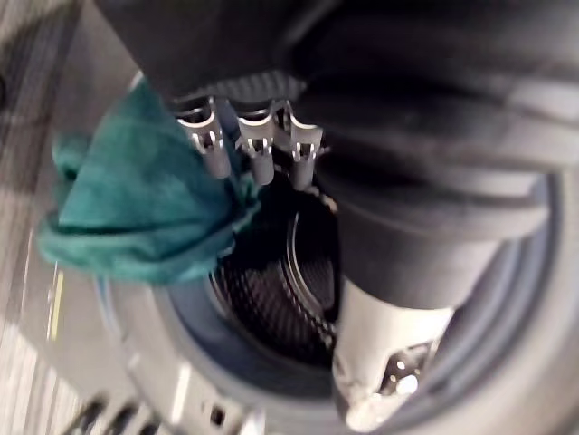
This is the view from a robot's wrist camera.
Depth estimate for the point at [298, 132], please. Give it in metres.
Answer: It's about 0.131 metres away.
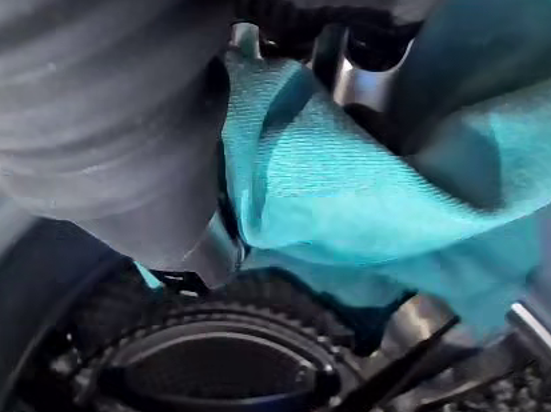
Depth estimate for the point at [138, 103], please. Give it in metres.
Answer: It's about 0.064 metres away.
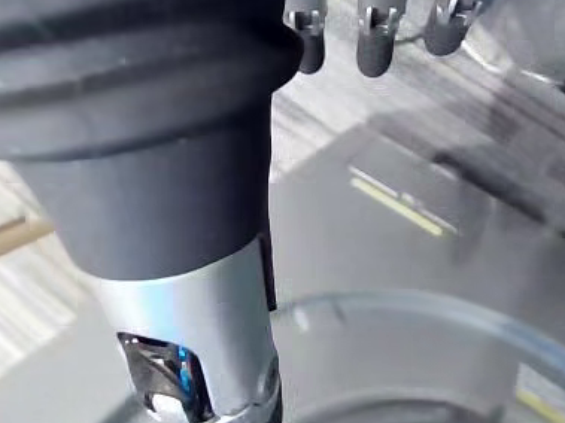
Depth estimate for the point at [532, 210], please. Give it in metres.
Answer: It's about 0.524 metres away.
